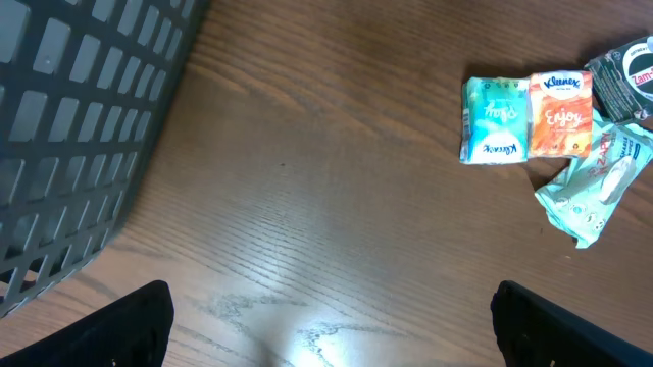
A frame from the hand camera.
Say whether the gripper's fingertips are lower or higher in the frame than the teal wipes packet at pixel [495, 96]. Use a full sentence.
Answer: In the frame, the gripper's fingertips appear lower than the teal wipes packet at pixel [495, 96].
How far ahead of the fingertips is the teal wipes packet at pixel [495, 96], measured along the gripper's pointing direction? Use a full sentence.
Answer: The approach-axis offset between the TCP and the teal wipes packet at pixel [495, 96] is 216 millimeters.
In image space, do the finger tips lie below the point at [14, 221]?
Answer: Yes.
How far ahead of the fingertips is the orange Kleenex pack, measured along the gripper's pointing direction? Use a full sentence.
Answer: The approach-axis offset between the TCP and the orange Kleenex pack is 218 millimeters.
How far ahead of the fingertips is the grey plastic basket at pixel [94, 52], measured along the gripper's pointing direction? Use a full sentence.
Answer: The approach-axis offset between the TCP and the grey plastic basket is 126 millimeters.
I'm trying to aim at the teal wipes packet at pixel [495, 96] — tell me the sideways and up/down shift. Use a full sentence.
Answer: The sideways and vertical offset from the gripper's axis to the teal wipes packet at pixel [495, 96] is 142 millimeters to the right and 16 millimeters up.
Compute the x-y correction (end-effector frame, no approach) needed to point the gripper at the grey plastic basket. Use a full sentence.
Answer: For the TCP to aim directly at the grey plastic basket, the required in-plane correction is 131 millimeters to the left and 58 millimeters up.
